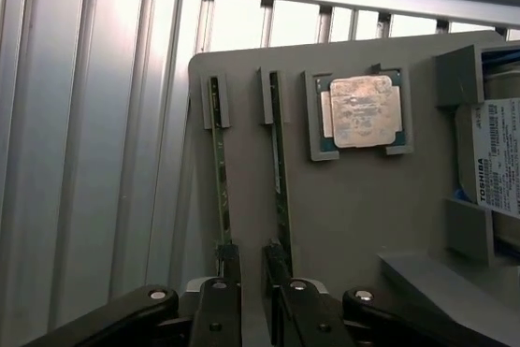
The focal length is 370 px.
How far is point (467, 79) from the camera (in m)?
0.21
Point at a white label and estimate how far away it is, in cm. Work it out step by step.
Pixel: (497, 152)
Edges: (498, 100), (498, 211)
Span in pixels = 211 - 100 = 111 px
Actual span: about 6.1 cm
Distance from the camera = focal length * actual span / span in pixels = 370 * 6.1 / 111 = 20.3 cm
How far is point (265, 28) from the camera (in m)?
0.25
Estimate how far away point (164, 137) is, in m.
0.25
